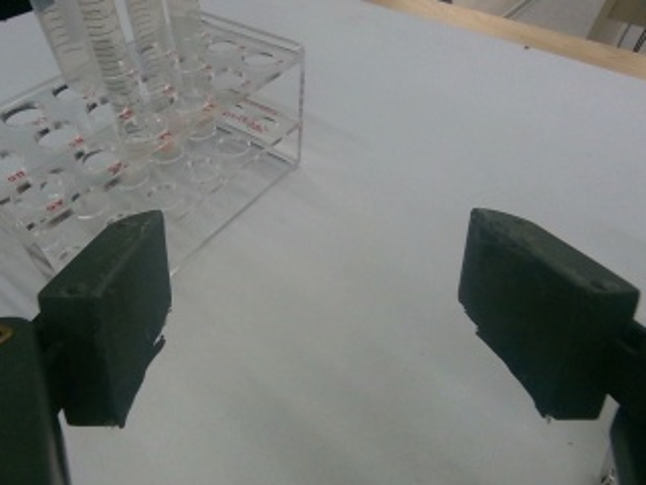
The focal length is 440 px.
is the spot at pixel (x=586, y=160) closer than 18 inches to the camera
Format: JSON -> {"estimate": true}
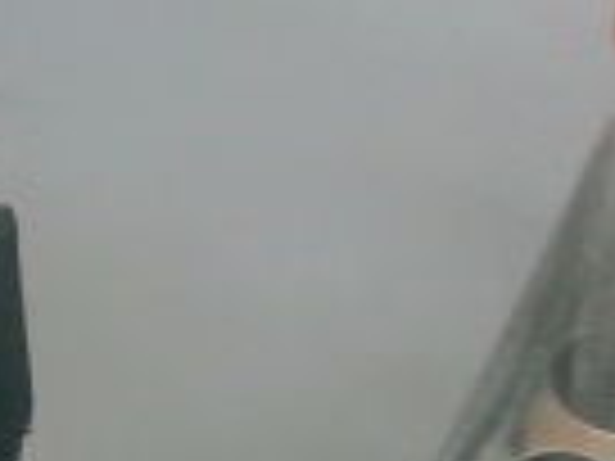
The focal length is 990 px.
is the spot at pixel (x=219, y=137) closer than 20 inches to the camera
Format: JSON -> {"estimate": true}
